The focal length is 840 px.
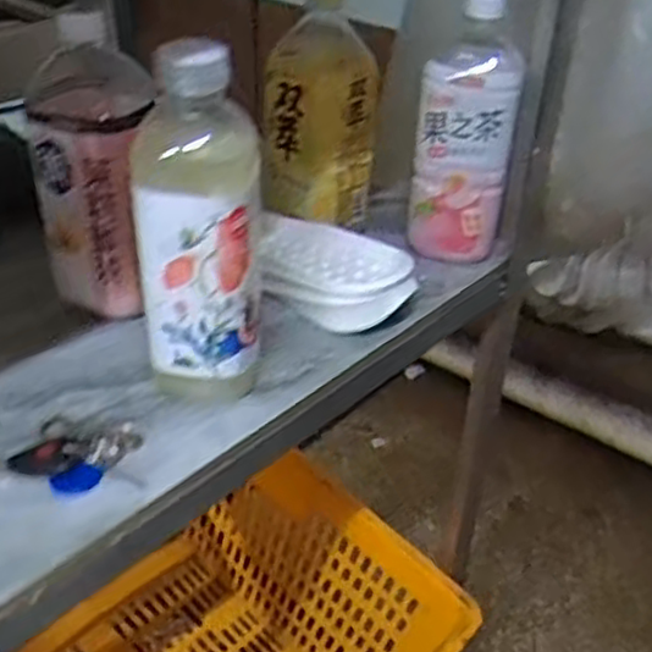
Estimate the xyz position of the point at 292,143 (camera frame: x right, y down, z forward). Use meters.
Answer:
(-0.029, -0.156, 0.725)

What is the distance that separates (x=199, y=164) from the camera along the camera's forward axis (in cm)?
51.3

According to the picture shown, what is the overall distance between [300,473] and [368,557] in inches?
5.51

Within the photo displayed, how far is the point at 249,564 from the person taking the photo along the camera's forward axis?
4.277 feet

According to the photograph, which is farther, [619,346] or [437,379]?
[437,379]

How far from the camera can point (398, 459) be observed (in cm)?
195.1

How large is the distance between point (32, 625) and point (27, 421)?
5.55 inches

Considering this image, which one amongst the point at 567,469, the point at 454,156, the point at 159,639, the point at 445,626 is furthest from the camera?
the point at 567,469

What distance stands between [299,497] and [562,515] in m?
0.86

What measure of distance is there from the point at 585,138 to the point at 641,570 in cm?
127.7

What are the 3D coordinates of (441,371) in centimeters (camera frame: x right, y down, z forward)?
(29.4, 11.7, 212.2)

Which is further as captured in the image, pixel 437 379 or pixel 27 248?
pixel 437 379

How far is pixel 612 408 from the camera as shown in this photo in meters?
1.81

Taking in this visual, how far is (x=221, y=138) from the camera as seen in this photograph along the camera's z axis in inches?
20.25

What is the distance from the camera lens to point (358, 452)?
6.448 ft

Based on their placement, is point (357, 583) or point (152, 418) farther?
point (357, 583)

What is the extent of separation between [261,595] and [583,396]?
2.964 feet

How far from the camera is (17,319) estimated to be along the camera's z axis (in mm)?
699

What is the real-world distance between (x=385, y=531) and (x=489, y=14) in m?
0.64

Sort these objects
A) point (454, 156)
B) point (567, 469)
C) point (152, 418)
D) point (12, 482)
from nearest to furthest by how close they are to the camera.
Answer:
point (12, 482), point (152, 418), point (454, 156), point (567, 469)

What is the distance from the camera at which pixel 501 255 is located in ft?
2.50

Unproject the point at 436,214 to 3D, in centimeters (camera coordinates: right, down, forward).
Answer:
(9.5, -9.6, 72.5)

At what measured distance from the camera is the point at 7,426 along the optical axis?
552mm
